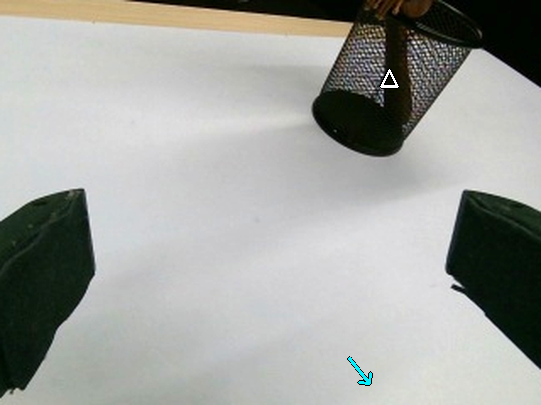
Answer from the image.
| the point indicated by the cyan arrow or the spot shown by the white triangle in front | point indicated by the cyan arrow |
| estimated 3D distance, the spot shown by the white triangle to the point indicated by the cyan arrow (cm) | 19.1 |
